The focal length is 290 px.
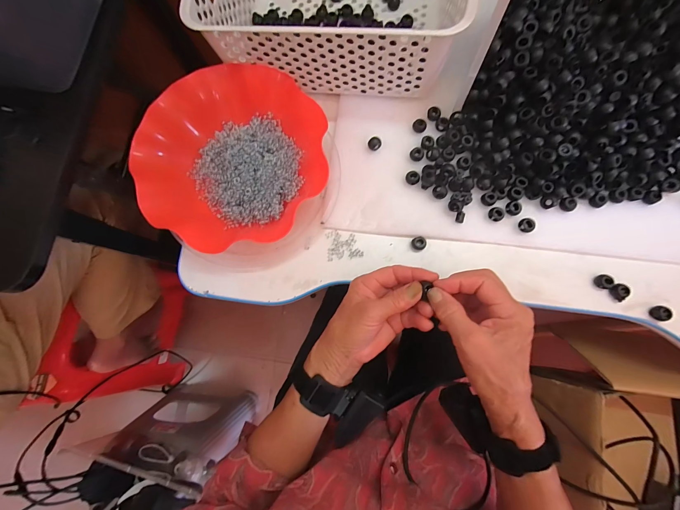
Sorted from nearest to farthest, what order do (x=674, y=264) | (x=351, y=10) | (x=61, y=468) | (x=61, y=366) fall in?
(x=674, y=264)
(x=351, y=10)
(x=61, y=468)
(x=61, y=366)

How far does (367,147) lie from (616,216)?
319mm

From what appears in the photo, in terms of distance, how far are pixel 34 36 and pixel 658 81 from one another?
25.17 inches

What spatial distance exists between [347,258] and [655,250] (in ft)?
1.21

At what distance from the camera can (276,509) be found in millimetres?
234

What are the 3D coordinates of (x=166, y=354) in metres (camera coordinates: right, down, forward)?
(-0.539, 0.308, 0.912)

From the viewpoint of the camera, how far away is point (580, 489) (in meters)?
0.36

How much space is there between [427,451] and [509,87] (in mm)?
451

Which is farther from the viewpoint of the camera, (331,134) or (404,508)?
(331,134)

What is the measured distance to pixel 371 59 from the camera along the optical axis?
332 millimetres

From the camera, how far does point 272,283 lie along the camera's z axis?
1.245ft

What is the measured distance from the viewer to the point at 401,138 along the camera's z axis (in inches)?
15.18

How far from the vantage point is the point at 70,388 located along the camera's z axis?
2.187 ft

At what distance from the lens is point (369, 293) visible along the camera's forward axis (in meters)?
0.32

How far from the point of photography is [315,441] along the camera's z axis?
1.088 feet

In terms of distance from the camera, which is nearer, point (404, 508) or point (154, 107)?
point (404, 508)

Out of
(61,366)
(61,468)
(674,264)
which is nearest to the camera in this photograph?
(674,264)

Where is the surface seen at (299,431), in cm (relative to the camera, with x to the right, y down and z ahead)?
(-4.3, 19.1, 31.7)

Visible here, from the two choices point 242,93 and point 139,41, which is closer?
point 242,93

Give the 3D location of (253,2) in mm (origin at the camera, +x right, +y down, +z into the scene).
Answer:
(-129, -378, 440)

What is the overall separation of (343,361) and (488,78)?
35.9 centimetres

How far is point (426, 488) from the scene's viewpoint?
0.35 m

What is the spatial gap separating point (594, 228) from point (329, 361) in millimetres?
360
